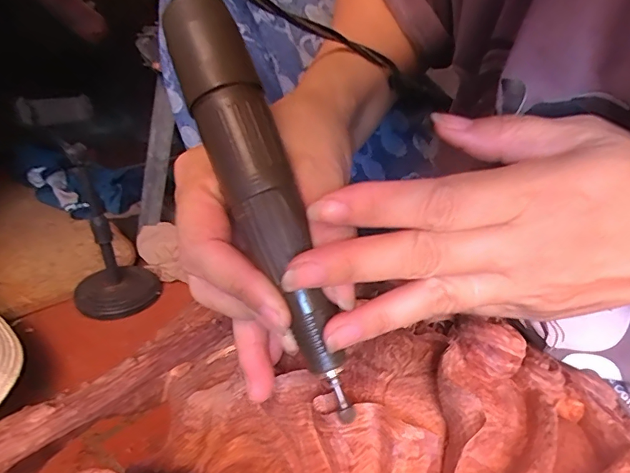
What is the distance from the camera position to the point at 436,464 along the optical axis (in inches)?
6.71

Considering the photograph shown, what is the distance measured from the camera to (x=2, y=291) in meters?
0.643

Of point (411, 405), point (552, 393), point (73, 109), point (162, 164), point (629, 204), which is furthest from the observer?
point (162, 164)

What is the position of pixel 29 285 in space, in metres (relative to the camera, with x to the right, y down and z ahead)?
(-0.404, 0.074, 0.664)

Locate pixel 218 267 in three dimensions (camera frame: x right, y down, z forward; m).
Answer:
(-0.034, 0.012, 0.165)

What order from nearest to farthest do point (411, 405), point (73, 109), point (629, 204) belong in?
point (629, 204) → point (411, 405) → point (73, 109)

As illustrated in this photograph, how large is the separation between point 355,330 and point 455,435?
0.056 m

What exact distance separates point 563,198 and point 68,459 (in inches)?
18.24

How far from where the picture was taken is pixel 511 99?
0.194 metres

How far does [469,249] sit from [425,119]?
220 millimetres

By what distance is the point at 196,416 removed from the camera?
0.631 feet

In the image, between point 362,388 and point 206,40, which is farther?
point 362,388

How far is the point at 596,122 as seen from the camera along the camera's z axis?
7.03 inches

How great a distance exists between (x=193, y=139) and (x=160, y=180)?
1.144ft

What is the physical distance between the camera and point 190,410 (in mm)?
191

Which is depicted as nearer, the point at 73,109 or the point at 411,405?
the point at 411,405

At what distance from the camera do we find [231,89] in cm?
16.9

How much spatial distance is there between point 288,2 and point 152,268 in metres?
0.469

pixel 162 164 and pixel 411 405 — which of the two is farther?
pixel 162 164

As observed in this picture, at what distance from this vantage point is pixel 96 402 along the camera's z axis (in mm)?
156

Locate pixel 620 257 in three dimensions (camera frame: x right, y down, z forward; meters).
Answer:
(0.114, 0.008, 0.163)

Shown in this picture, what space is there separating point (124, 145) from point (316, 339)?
1.275m

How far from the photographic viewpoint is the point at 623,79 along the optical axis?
6.63 inches
